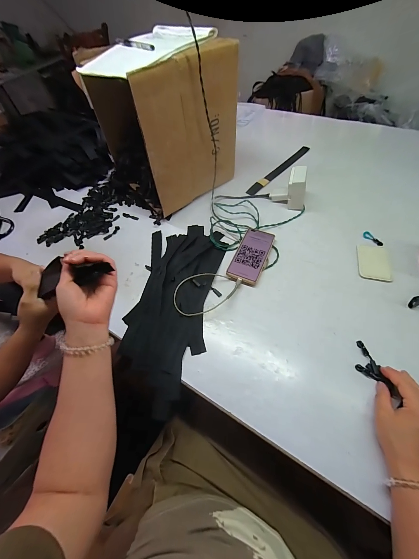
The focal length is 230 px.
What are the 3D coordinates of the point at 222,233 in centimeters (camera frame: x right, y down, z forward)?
(3.7, -12.9, 64.5)

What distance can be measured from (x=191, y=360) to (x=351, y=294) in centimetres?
37.1

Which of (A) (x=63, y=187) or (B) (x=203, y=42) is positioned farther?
(A) (x=63, y=187)

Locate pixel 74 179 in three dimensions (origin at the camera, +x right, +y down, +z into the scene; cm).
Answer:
(-45.5, -33.9, 78.4)

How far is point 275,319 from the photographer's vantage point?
0.487m

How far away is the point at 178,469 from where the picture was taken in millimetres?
434

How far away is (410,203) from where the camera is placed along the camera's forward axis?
0.660 metres

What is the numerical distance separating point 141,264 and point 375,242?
1.961ft

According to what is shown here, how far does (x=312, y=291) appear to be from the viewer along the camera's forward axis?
0.521 m

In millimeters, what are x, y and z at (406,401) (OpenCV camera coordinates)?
(294, 182, 346)

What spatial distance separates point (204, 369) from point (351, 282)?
37.8 cm

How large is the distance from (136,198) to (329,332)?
65.7 centimetres

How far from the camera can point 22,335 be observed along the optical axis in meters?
0.418

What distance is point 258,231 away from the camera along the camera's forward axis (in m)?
0.611

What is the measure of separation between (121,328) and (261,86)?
6.748ft

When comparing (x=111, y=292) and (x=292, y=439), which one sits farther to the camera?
(x=292, y=439)

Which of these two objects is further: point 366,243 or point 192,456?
point 366,243

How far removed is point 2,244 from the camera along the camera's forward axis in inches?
26.70

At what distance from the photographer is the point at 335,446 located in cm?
36.6

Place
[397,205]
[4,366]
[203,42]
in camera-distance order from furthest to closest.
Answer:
[397,205], [203,42], [4,366]

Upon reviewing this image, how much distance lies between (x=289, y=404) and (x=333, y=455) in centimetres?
8.8

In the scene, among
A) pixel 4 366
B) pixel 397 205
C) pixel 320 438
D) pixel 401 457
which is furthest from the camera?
pixel 397 205

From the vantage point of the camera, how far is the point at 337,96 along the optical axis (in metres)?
1.591
